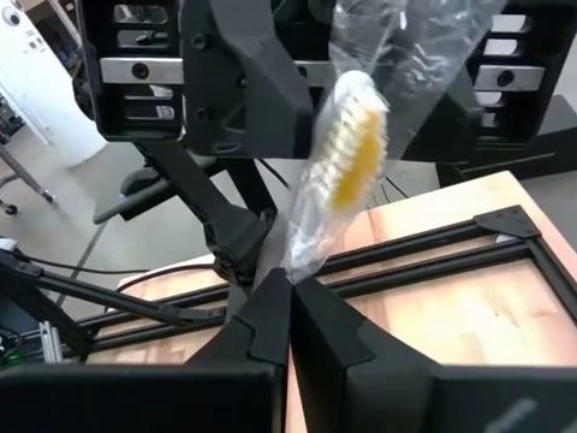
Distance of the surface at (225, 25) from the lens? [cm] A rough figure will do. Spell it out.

Twelve centimetres.

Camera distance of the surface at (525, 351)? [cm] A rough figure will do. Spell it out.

Forty-four centimetres.

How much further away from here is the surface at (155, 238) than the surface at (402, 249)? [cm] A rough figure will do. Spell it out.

One hundred eighty-eight centimetres.

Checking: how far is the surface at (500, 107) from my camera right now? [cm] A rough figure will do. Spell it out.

Seventeen centimetres.

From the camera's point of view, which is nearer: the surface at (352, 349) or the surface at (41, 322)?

The surface at (352, 349).

